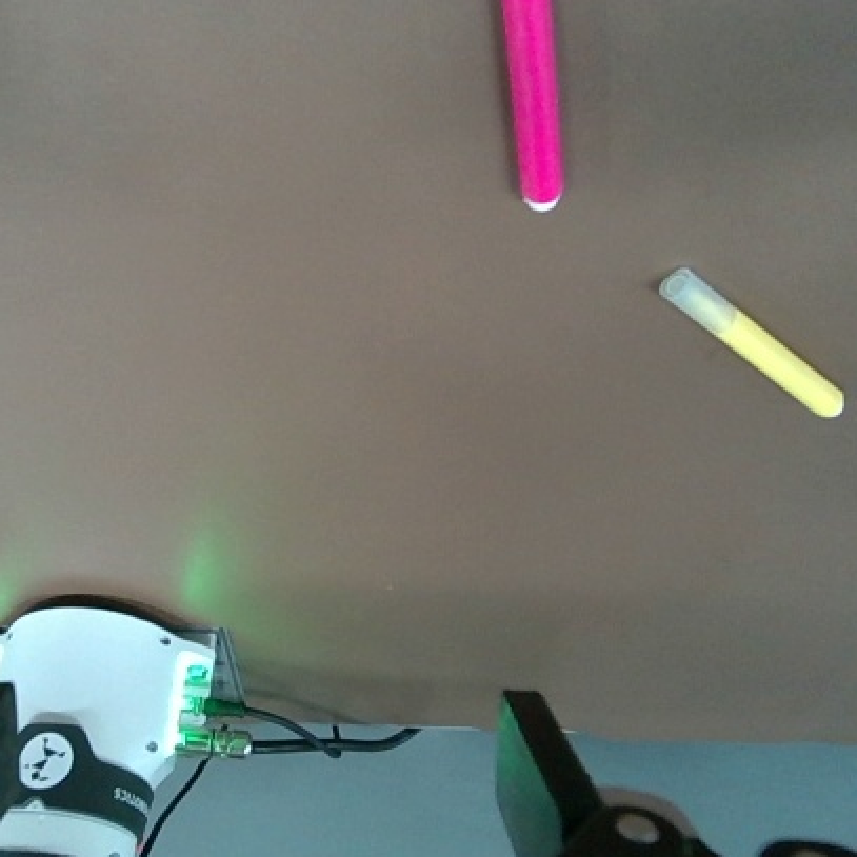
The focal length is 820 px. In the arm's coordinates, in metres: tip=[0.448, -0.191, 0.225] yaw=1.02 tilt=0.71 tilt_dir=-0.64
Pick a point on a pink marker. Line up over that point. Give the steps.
Pink marker: at (531, 74)
Where the gripper would land: (321, 164)
Error right in the picture ≈ 0.075 m
Error up in the picture ≈ 0.042 m
Picture right, in the arm's axes = (cos(yaw), sin(yaw)) = (cos(1.02), sin(1.02)) = (0.523, 0.852)
Picture up, in the arm's axes = (-sin(yaw), cos(yaw)) = (-0.852, 0.523)
Move = error right * picture right + error up * picture up = 0.075 * (0.523, 0.852) + 0.042 * (-0.852, 0.523) = (0.003, 0.086) m
Goal = tip + move = (0.448, -0.191) + (0.003, 0.086) = (0.451, -0.105) m
Length of the move = sqrt(0.003^2 + 0.086^2) = 0.086 m
Already lined up (within 0.02 m)? 0.086 >= 0.02, so no
